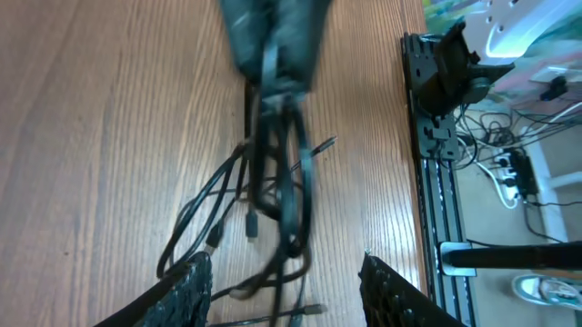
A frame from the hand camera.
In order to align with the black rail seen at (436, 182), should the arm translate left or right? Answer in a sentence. Measured against the claw, the black rail seen at (436, 182) lies right.
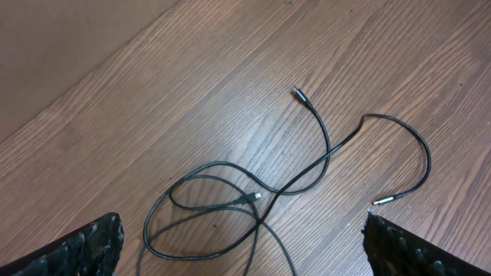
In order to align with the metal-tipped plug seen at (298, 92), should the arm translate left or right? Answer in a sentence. Measured against the claw, the metal-tipped plug seen at (298, 92) lies right.
